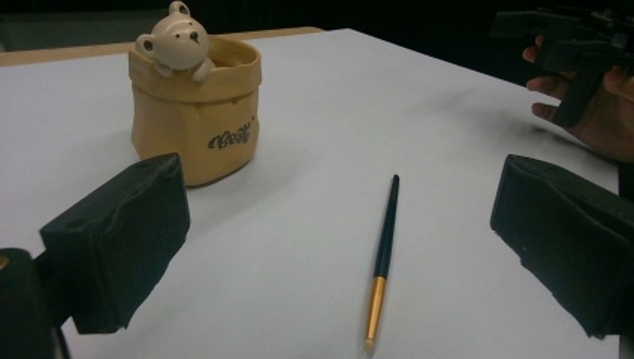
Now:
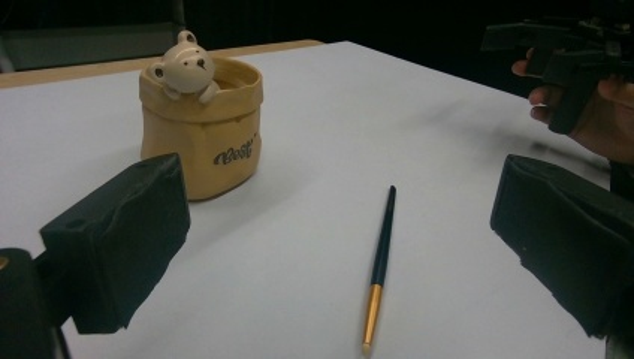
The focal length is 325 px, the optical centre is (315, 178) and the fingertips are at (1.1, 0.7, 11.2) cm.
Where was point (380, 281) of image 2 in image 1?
[384, 273]
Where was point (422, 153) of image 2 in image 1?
[426, 142]
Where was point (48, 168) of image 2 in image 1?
[35, 151]
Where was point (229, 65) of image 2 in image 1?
[225, 43]
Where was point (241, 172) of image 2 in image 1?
[238, 158]
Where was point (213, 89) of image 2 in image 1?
[207, 66]
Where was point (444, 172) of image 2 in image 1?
[449, 162]
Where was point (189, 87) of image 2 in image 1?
[181, 63]
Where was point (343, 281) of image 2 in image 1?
[344, 274]
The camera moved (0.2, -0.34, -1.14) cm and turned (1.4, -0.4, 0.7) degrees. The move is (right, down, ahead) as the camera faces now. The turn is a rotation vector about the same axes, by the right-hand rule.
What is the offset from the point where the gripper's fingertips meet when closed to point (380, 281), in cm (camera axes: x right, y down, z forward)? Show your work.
In image 1: (384, 273)
Lens distortion: small
With the camera's turn undone = (384, 273) rotated by (-1.4, 0.4, -0.7) degrees = (388, 281)
Shift in x = 388 - 380 = 8 px, too small to triangulate
Depth by eye: about 18.4 cm
Right of the camera = (x - centre x) * depth / focal length = (380 - 315) * 18.4 / 325 = 3.7 cm
Down from the camera = (y - centre y) * depth / focal length = (281 - 178) * 18.4 / 325 = 5.8 cm
Offset = (right, down, depth) - fingertips = (3.7, 5.8, 18.4) - (1.1, 0.7, 11.2) = (2.6, 5.1, 7.2) cm
Between the fingers? no
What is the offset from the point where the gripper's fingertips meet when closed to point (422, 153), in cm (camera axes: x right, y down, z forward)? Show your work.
In image 1: (426, 142)
Lens distortion: small
With the camera's turn undone = (426, 142) rotated by (-1.4, 0.4, -0.7) degrees = (428, 149)
Shift in x = 428 - 422 = 6 px, too small to triangulate
Depth by eye: about 33.6 cm
Right of the camera = (x - centre x) * depth / focal length = (422 - 315) * 33.6 / 325 = 11.1 cm
Down from the camera = (y - centre y) * depth / focal length = (153 - 178) * 33.6 / 325 = -2.6 cm
Offset = (right, down, depth) - fingertips = (11.1, -2.6, 33.6) - (1.1, 0.7, 11.2) = (10.0, -3.3, 22.4) cm
Between the fingers? no
